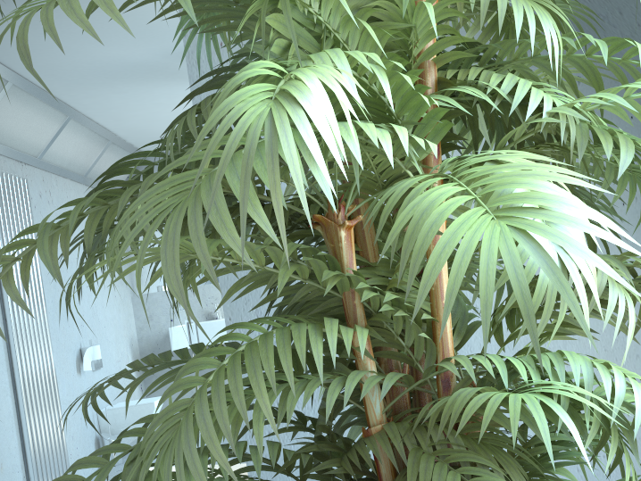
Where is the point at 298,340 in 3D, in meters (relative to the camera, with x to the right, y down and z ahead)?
(-0.02, 0.10, 0.81)

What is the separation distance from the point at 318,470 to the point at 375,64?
0.51m

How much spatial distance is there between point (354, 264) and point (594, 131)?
0.34 m

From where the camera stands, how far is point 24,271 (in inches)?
36.5

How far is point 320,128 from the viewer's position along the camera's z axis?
55 cm

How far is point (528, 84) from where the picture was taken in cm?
88

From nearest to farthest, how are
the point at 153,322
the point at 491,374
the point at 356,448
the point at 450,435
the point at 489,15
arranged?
the point at 491,374, the point at 450,435, the point at 356,448, the point at 489,15, the point at 153,322

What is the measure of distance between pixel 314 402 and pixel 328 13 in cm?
139

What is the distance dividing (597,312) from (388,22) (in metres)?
0.43

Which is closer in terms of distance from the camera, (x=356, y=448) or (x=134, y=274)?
(x=356, y=448)

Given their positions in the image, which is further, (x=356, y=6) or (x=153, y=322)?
(x=153, y=322)

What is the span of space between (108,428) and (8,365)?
306 millimetres

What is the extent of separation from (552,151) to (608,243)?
1111mm

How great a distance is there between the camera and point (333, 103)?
2.64 feet

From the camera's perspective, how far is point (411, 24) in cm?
82

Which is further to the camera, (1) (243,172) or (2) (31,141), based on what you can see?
(2) (31,141)

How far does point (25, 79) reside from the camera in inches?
82.7

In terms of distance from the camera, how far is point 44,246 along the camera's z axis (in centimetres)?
84

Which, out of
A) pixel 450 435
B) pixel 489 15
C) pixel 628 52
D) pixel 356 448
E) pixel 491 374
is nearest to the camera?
pixel 491 374

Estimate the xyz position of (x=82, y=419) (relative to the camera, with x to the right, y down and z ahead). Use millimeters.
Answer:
(-615, 465, 2055)

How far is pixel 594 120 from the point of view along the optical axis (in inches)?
37.2

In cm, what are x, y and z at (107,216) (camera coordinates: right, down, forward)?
(-25, -3, 95)

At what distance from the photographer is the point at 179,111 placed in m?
2.08
